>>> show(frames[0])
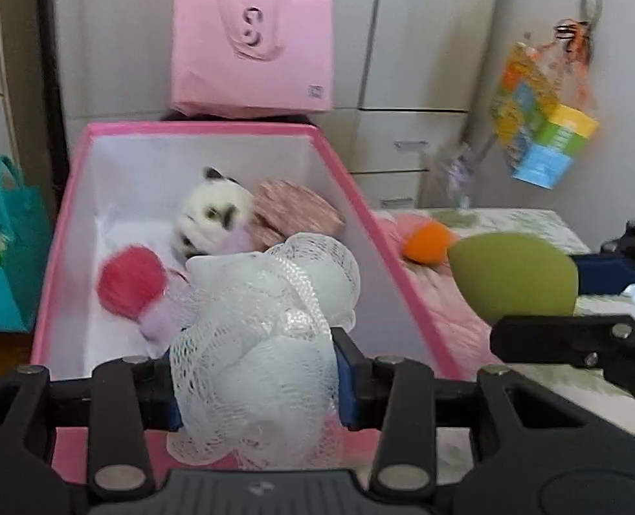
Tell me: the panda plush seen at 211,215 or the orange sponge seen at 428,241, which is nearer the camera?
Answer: panda plush
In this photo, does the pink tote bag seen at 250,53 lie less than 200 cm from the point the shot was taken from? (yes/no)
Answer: yes
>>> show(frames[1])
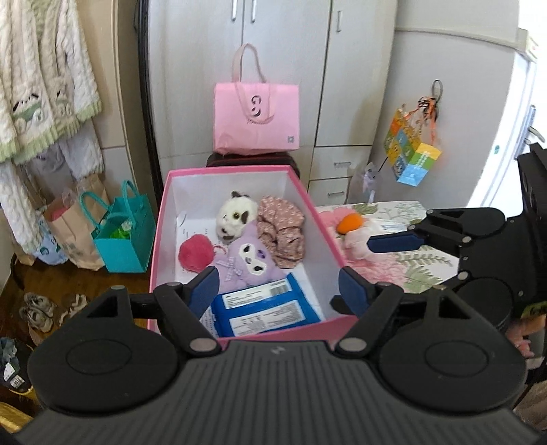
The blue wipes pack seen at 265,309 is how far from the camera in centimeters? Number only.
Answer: 30.9
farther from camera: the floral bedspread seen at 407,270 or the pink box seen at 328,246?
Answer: floral bedspread
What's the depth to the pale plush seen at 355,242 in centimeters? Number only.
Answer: 40.1
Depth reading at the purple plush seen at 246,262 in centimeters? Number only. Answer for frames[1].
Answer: 34.5
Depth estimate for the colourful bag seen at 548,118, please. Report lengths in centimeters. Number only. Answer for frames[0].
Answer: 83.4
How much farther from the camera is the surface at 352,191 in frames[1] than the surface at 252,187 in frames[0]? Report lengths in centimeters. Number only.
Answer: 92.0
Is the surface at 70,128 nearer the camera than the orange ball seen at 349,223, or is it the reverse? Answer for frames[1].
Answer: orange ball seen at 349,223
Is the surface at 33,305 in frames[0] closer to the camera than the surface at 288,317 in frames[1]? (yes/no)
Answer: no
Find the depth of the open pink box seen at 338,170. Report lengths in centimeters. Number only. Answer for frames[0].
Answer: 37.9
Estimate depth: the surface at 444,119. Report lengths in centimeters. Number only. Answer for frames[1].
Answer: 76.3
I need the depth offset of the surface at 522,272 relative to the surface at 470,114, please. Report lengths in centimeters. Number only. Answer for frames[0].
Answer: -111.9
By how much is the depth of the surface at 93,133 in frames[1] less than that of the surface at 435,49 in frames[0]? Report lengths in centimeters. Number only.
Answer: 24.0
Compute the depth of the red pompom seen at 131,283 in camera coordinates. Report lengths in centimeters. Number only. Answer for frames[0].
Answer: 34.0
